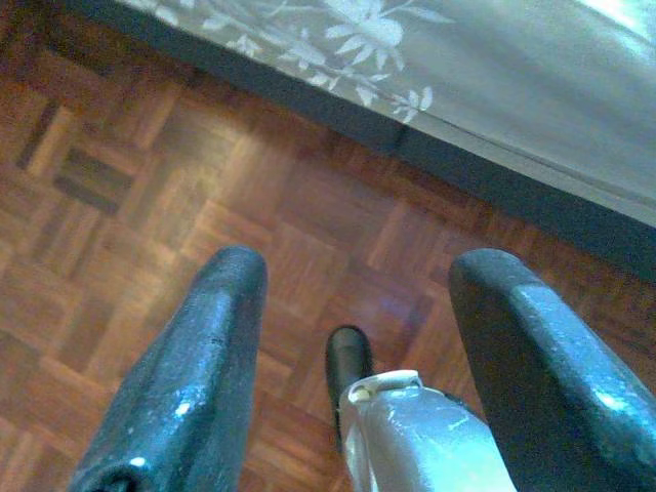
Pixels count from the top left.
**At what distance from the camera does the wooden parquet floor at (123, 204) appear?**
The wooden parquet floor at (123, 204) sits 27.2in from the camera.

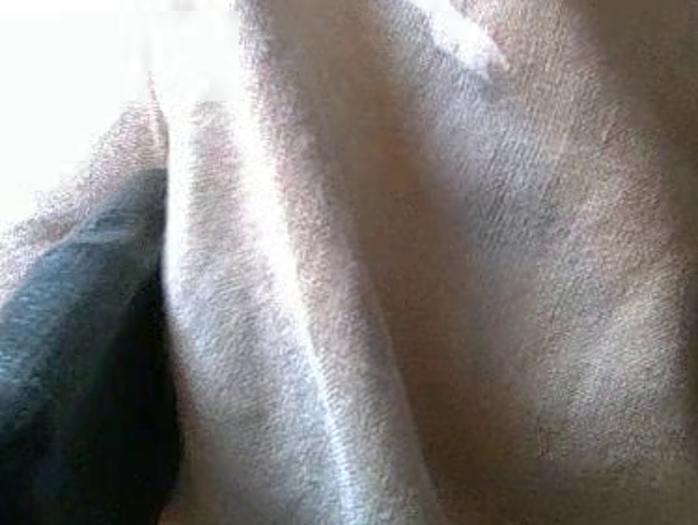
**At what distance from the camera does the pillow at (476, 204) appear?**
The pillow at (476, 204) sits 2.9in from the camera.

